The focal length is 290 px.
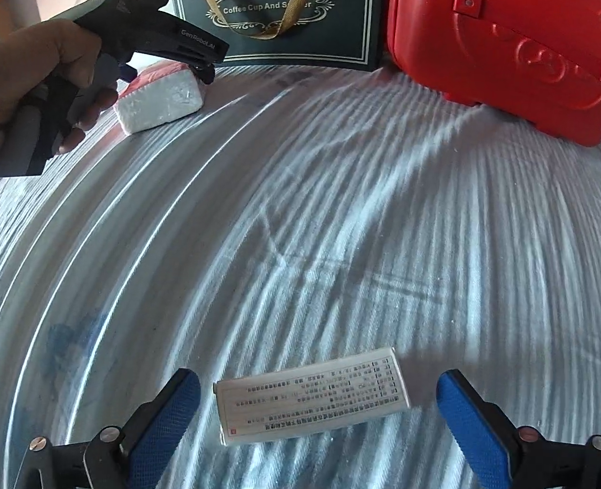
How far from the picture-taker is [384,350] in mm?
109

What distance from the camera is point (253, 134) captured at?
0.228 m

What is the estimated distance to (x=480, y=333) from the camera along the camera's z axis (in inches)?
4.69

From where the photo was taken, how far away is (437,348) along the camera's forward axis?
11.7 cm

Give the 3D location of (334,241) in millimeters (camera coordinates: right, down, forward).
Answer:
(18, -2, 157)

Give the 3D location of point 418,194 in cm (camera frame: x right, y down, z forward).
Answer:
(7.5, -3.4, 17.7)

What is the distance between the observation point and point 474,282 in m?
0.137

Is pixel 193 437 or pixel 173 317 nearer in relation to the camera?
pixel 193 437

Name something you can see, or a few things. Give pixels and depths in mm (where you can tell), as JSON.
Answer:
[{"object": "ribbed pale-blue tablecloth", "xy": [372, 227], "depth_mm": 161}, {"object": "shiny red plastic case", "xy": [510, 46]}, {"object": "small white printed cardboard box", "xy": [312, 397], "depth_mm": 99}]

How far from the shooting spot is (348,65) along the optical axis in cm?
32.4

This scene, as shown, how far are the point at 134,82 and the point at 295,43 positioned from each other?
0.649 feet

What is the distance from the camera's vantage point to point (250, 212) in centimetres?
17.4

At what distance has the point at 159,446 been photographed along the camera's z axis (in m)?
0.068

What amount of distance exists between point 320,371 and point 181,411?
2.19 inches

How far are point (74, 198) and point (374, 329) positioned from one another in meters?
0.267

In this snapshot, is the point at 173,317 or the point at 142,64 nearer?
the point at 173,317

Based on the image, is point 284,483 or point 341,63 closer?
point 284,483

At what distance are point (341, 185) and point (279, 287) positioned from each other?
0.262ft
